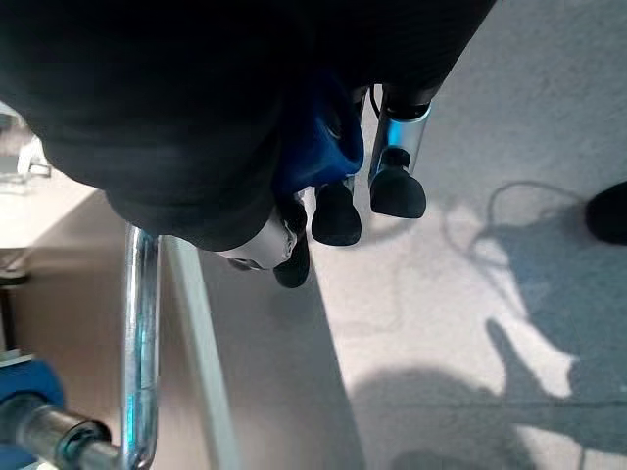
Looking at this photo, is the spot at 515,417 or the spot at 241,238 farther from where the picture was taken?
spot at 515,417
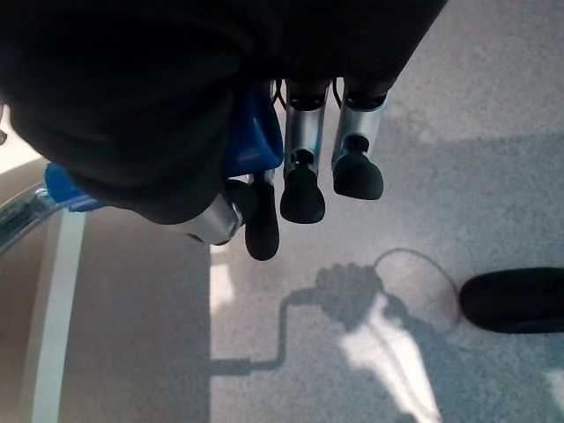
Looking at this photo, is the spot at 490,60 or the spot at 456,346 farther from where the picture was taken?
spot at 490,60
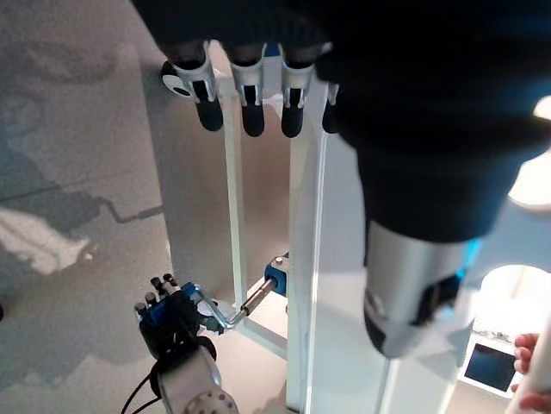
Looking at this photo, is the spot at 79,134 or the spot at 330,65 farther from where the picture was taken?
spot at 79,134
